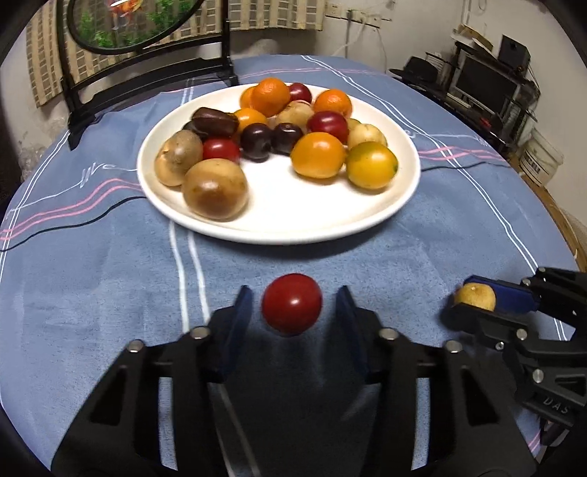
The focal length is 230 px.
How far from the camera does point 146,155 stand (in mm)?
153

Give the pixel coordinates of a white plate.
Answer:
[278,230]

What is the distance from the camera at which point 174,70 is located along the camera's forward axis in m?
0.31

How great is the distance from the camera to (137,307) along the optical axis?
110 mm

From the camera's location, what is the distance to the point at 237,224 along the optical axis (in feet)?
0.48

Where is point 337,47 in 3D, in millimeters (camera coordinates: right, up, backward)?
(230, 962, -861)

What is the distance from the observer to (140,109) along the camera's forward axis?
11.14 inches

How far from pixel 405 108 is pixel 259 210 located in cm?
32.8

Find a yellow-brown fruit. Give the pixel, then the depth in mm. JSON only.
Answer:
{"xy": [475, 296], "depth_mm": 94}

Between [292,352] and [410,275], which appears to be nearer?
[292,352]

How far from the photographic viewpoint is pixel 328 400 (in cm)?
9.1

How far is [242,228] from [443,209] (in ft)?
0.58

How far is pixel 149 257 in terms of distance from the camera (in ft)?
0.42

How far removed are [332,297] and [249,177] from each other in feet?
0.37

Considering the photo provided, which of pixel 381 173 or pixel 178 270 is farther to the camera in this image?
pixel 381 173

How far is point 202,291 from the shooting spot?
0.400 ft

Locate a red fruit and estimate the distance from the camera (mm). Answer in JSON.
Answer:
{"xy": [291, 308], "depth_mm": 99}

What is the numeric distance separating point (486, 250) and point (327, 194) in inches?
6.37

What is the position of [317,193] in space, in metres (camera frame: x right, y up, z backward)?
(0.019, 0.030, -0.172)

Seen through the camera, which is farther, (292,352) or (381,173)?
(381,173)
